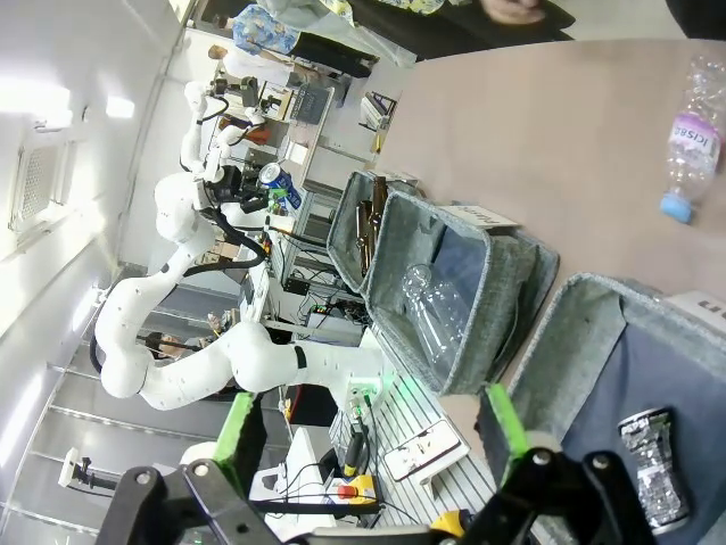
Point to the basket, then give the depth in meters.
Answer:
(572, 328), 0.385 meters

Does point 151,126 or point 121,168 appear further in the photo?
point 151,126

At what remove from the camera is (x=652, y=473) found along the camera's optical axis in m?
0.251

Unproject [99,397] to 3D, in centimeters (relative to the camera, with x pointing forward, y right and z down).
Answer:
(305.0, -237.8, 111.7)

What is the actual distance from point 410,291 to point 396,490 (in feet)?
1.716

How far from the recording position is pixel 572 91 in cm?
47.8

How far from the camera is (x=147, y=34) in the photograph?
11.114 ft

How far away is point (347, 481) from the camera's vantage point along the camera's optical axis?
102.5cm

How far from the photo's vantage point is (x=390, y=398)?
1005mm

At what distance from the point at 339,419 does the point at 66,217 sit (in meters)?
3.000

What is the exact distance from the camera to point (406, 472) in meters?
0.713

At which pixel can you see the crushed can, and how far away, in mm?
[654,465], 252 mm

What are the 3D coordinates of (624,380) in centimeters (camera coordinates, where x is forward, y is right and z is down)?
(34.3, 26.1, 10.7)

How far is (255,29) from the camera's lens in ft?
10.497

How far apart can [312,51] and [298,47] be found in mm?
149

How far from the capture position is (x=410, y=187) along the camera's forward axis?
811mm

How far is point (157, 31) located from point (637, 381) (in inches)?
197.57

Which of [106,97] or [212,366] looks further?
[106,97]

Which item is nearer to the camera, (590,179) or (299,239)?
(590,179)
